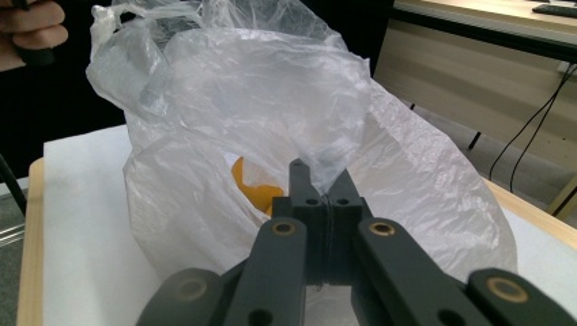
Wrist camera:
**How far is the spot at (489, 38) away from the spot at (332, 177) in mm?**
1146 mm

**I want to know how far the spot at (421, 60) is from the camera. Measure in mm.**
1538 mm

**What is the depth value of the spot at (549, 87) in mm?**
1145 mm

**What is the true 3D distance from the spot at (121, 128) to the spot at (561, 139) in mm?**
1536 mm

